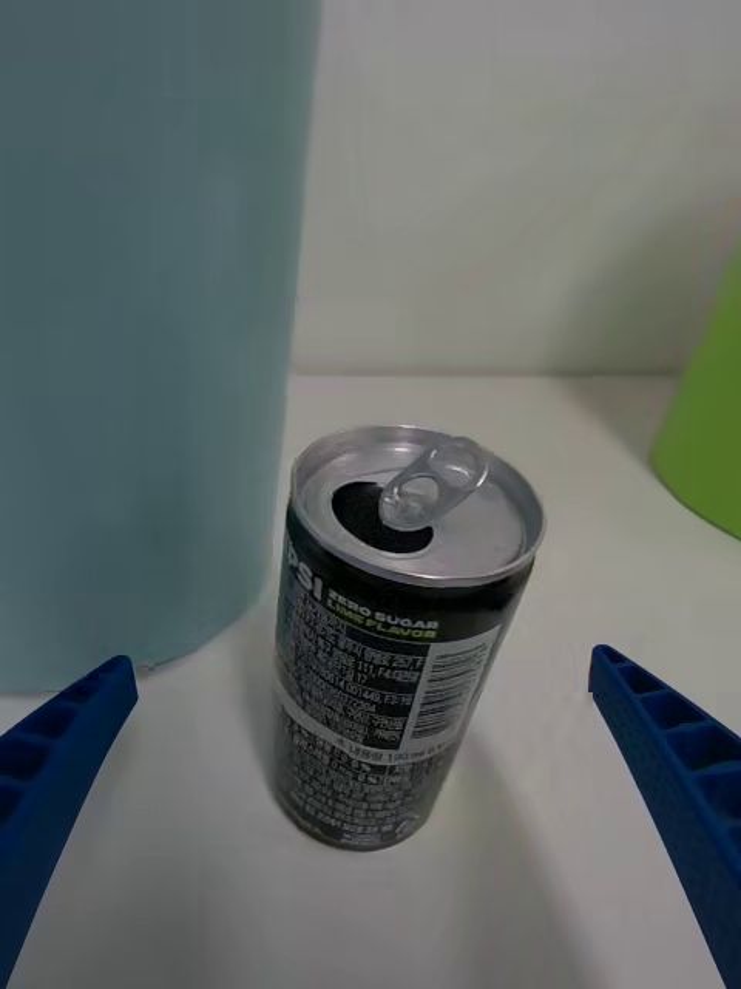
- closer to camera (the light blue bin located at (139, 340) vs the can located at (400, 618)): The can.
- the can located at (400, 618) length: 111 millimetres.
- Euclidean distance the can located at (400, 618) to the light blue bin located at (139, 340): 85 millimetres.
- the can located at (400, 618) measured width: 48 millimetres.
